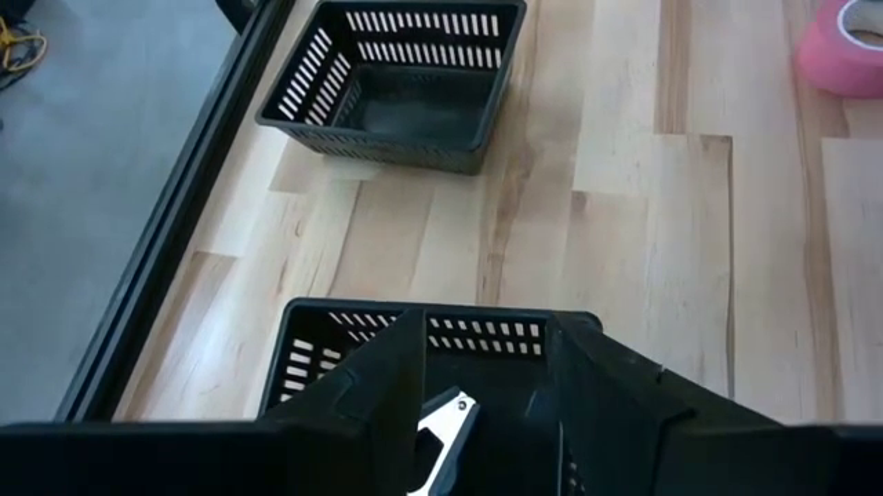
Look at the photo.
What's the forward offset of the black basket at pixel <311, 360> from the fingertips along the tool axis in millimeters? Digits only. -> 108
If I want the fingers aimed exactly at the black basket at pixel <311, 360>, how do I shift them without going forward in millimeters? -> left 82, then down 81
